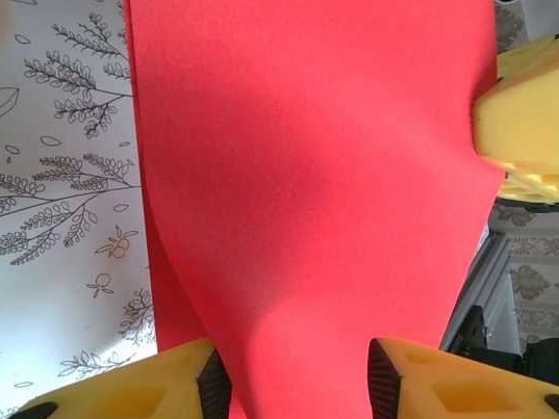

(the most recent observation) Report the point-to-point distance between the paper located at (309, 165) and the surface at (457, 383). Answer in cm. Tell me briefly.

About 4.8 centimetres, straight-line.

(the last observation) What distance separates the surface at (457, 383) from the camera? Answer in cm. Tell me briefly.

Approximately 6.8 centimetres.

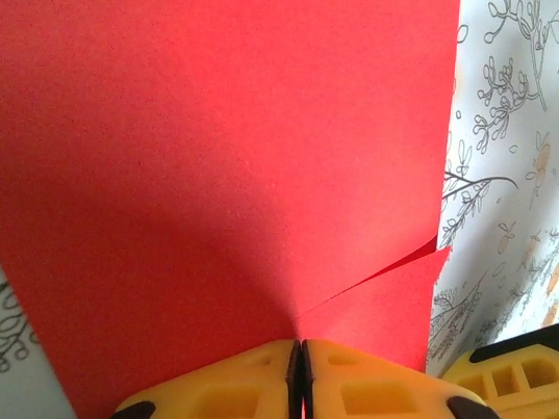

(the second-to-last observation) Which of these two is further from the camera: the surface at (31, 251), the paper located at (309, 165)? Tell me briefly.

the surface at (31, 251)

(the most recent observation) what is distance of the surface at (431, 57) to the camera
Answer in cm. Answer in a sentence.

I'd estimate 9.7 centimetres.

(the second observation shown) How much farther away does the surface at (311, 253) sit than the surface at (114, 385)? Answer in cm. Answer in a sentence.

It's 2.2 centimetres farther away.

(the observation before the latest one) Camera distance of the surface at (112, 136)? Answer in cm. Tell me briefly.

Around 17.2 centimetres.

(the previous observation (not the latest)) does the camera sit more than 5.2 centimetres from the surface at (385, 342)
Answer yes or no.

Yes.

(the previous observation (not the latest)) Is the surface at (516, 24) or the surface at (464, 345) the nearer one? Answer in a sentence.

The nearer one is the surface at (464, 345).

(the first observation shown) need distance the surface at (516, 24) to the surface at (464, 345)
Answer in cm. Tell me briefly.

Around 45.7 centimetres, point to point.

